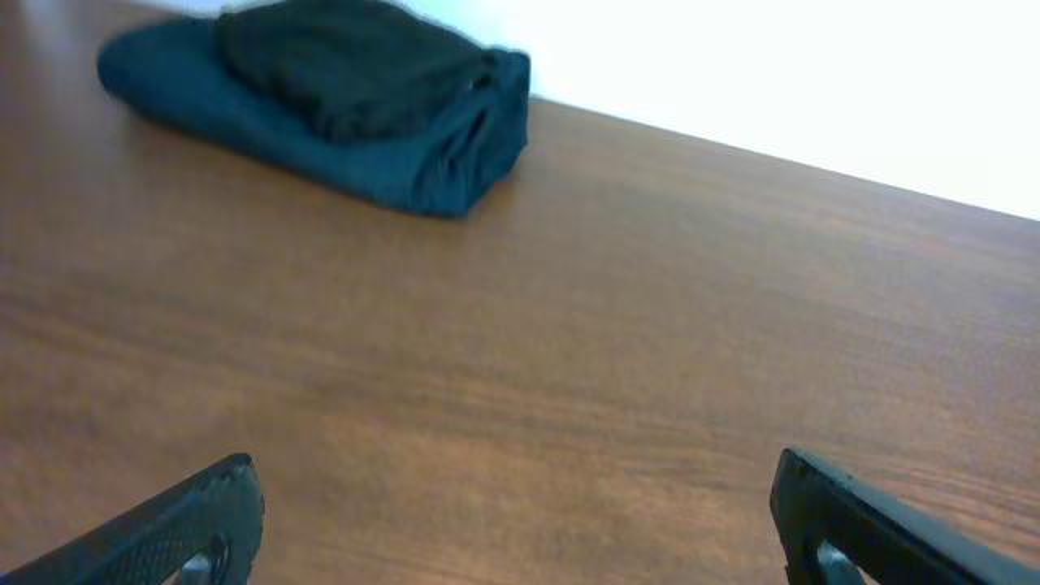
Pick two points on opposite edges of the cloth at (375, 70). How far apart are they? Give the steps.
Actual span ≈ 19.2 cm
Endpoints: (233, 70), (496, 70)
Span in the image = 496 − 233 = 263 px
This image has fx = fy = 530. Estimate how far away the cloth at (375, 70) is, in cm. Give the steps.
Distance from the camera = focal length × actual span / span in the image = 530 × 19.2 / 263 = 38.7 cm
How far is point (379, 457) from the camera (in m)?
0.225
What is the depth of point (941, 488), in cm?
27.3
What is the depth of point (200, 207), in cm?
32.3
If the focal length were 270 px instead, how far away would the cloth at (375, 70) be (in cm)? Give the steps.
Distance from the camera = focal length × actual span / span in the image = 270 × 19.2 / 263 = 19.7 cm
